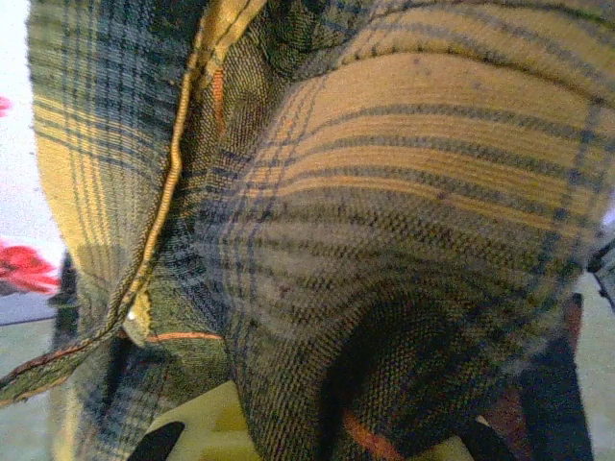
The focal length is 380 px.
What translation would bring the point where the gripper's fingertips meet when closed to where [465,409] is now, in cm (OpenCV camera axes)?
(2.1, -1.0, -3.8)

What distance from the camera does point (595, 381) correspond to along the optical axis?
339mm

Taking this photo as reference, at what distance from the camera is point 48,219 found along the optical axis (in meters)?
0.281

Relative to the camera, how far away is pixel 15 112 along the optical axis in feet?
0.675

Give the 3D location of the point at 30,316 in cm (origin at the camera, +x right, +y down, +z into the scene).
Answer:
(-31.2, 9.5, 41.2)

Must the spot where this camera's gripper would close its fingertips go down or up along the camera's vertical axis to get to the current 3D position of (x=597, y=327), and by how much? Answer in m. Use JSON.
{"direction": "down", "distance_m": 0.058}

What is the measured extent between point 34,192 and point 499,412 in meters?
0.329

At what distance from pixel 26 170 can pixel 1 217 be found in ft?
0.207

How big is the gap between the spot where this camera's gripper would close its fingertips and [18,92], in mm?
217

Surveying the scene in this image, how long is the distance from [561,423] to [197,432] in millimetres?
218

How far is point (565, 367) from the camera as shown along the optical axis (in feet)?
0.682

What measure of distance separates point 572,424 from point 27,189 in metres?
0.363

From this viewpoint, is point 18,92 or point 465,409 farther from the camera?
point 18,92

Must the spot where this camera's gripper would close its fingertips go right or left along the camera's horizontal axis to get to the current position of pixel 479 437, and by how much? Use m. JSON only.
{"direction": "right", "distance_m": 0.024}

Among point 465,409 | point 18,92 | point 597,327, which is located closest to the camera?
point 465,409

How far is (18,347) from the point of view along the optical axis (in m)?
0.403

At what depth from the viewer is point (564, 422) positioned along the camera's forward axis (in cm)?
19.9

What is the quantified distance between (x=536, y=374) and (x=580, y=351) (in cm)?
19.5

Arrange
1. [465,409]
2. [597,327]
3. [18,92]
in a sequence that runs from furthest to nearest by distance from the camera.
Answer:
1. [597,327]
2. [18,92]
3. [465,409]

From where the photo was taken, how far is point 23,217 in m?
0.276

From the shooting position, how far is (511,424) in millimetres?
205

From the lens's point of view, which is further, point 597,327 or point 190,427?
point 597,327

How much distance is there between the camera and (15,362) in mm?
394

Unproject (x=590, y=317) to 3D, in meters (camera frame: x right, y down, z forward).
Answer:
(0.279, 0.086, 0.369)

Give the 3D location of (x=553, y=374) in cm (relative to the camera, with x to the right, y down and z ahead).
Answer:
(13.7, 8.1, 20.8)

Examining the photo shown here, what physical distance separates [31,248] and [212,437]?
0.333 metres
